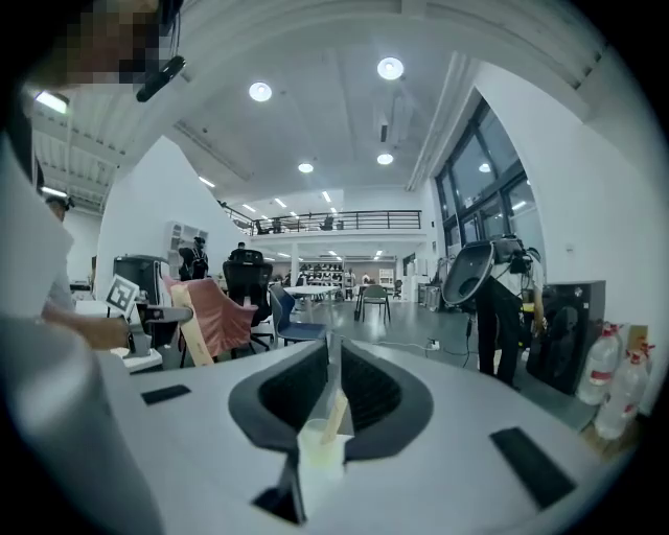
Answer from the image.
What's the depth to the surface at [234, 138]? Reply in plain English.
4.08 m or so.
Would you say the surface at [310, 181] sits under 10 m away from the camera? Reply YES or NO.
YES
What's the depth of the surface at [322, 331] in this frame? Reply in plain English.
Maybe 1.33 m.
